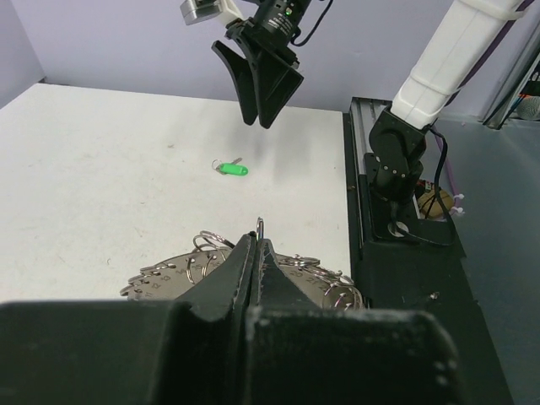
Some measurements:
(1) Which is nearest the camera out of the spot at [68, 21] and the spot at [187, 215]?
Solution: The spot at [187, 215] is closer.
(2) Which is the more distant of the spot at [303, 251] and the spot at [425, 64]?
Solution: That would be the spot at [303, 251].
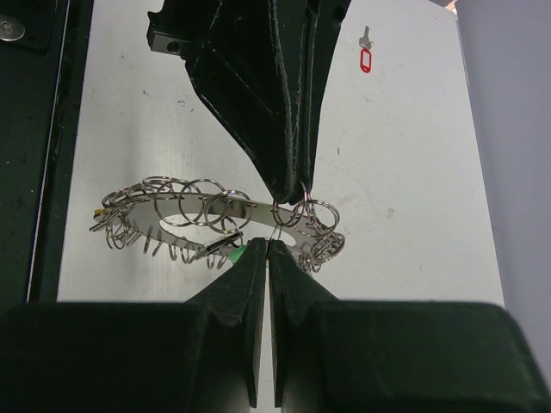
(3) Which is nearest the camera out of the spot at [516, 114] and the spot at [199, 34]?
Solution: The spot at [199, 34] is closer.
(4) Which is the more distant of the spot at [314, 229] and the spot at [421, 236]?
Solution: That would be the spot at [421, 236].
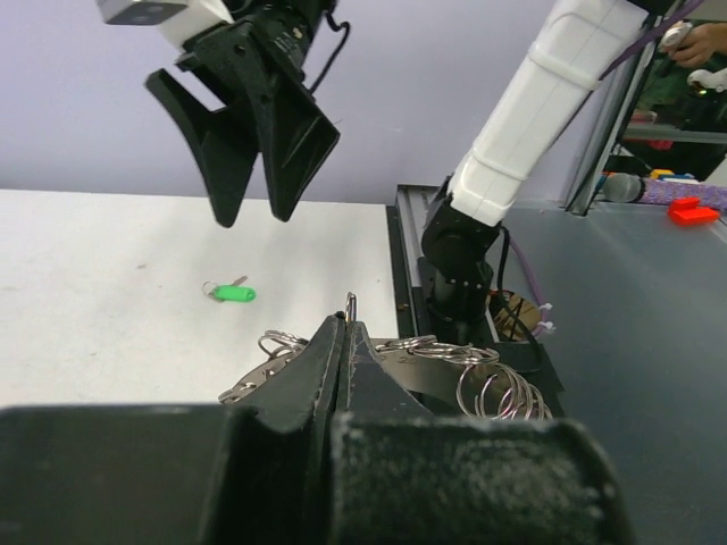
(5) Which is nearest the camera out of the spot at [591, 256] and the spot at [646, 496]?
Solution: The spot at [646, 496] is closer.
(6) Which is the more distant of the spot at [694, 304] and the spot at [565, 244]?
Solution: That would be the spot at [565, 244].
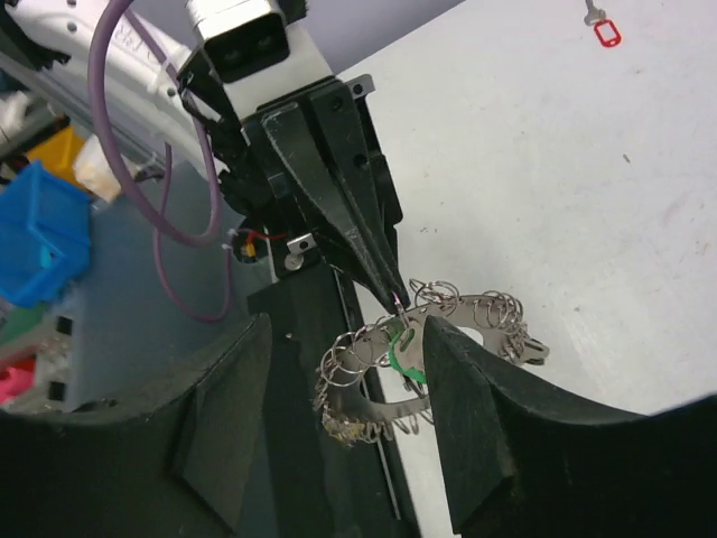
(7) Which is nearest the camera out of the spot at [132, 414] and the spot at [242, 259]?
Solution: The spot at [132, 414] is closer.
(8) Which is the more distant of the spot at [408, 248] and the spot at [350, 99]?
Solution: That would be the spot at [408, 248].
